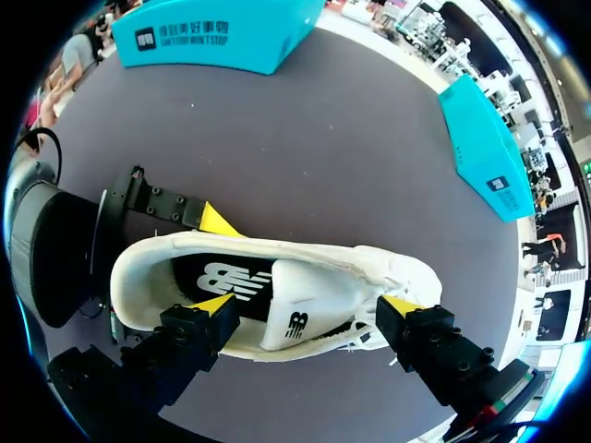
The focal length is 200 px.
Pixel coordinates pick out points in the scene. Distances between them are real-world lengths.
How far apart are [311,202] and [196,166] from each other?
0.136 m

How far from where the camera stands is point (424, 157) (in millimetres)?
289

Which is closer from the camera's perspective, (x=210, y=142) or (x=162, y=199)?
(x=162, y=199)

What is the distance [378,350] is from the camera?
0.202 metres

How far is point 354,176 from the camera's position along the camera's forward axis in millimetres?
233

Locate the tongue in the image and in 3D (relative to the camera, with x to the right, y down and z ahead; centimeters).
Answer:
(300, 309), at (-0.4, 4.4, 9.7)

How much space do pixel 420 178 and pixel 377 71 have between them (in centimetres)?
27.7

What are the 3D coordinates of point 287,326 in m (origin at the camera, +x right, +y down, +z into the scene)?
(-0.011, 0.053, 0.094)

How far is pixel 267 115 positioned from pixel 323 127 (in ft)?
0.248

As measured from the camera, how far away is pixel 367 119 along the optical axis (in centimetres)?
26.3

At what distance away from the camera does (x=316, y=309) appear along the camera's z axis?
0.333 feet

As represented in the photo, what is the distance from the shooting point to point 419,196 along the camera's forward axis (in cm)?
26.5

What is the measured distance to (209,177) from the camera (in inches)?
7.19

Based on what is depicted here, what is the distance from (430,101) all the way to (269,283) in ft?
1.863

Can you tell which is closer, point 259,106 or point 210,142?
point 210,142

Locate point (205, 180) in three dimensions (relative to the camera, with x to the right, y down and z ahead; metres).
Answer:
(-0.109, -0.049, 0.181)

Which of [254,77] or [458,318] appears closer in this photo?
[254,77]

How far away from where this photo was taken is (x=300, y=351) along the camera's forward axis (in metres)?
0.095
